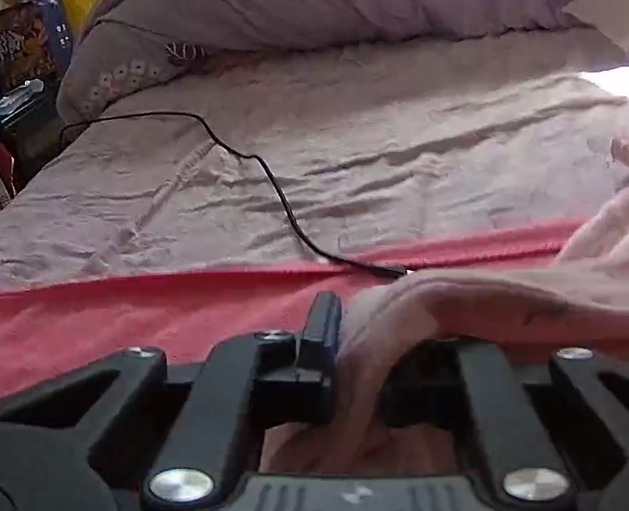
Input: Work out how far pixel (336, 181) is from the camera's viewpoint. (Unit: inches) No need to be exact. Say it as you would aloud.
Output: nineteen inches
Input: Range to pixel (535, 72) (inches)? No need to be exact. Say it as you would aloud.
Output: twenty-four inches
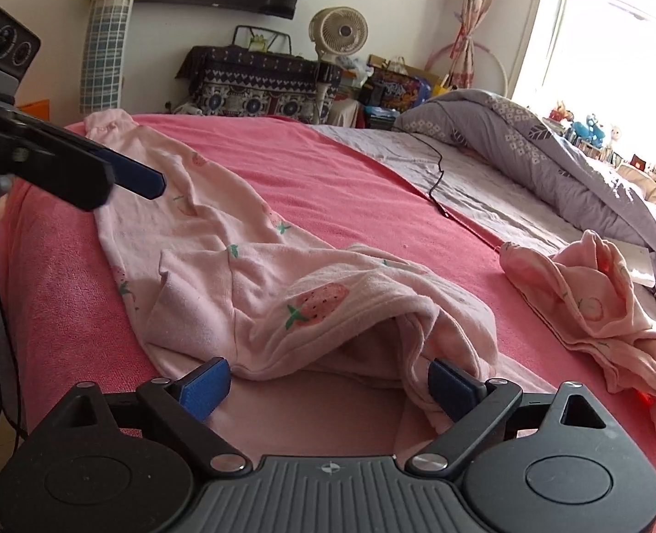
Input: Work out how far pixel (280, 46) is from the camera's viewpoint. (Unit: inches) No need to be exact. Say it as you would aloud.
Output: sixty-three inches
Input: Range to pixel (58, 303) (inches)? No need to be exact. Say it as you would aloud.
Output: seven inches
